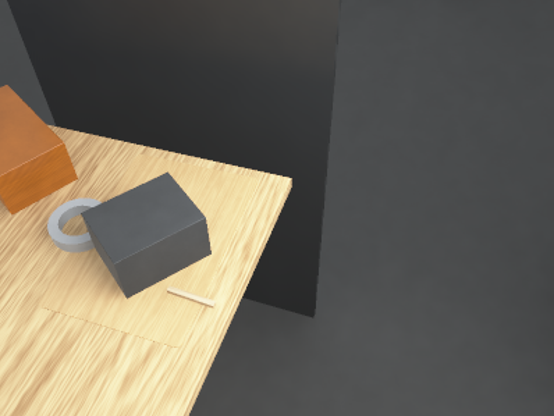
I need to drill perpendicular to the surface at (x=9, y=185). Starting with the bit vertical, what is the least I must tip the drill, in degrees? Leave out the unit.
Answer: 90
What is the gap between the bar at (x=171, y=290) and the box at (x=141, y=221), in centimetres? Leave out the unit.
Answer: 2.2
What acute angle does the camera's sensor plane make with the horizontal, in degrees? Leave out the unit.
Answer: 43
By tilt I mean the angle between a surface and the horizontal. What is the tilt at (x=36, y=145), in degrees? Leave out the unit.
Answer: 0
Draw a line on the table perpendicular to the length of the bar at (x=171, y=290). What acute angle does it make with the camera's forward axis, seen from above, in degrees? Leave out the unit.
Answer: 21
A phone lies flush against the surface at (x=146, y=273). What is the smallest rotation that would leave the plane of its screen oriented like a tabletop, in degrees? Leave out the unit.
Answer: 90
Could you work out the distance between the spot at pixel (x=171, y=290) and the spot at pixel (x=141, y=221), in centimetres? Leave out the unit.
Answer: 12.7
